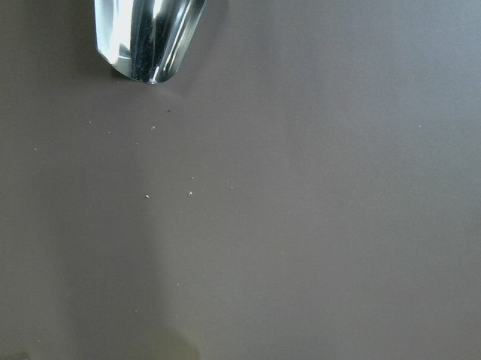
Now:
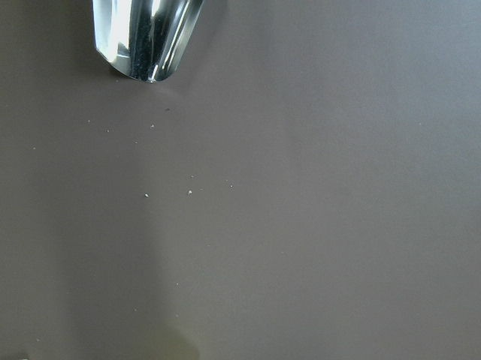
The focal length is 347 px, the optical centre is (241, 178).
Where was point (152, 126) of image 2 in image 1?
[153, 127]
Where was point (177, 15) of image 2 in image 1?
[179, 17]
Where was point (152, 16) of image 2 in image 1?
[154, 18]
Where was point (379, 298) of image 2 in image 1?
[379, 299]
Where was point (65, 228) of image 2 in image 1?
[65, 229]
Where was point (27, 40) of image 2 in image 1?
[28, 42]
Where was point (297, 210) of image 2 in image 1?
[297, 211]
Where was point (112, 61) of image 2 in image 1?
[113, 63]
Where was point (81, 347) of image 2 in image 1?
[81, 348]
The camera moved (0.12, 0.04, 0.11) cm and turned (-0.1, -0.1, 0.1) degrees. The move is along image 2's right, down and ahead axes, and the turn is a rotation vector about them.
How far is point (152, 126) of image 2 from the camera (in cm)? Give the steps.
Same point in image 1: (153, 127)
Lens distortion: small
Without the rotation = (153, 127) rotated by (0.1, 0.1, -0.1) degrees = (154, 127)
Parallax in x = 154 − 152 = 2 px, too small to triangulate
Estimated depth ≈ 31.1 cm
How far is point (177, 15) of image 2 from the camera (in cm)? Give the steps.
Same point in image 1: (179, 17)
Lens distortion: small
Without the rotation = (179, 17) rotated by (0.1, 0.1, -0.1) degrees = (179, 16)
Parallax in x = 179 − 177 = 2 px, too small to triangulate
Estimated depth ≈ 28.2 cm
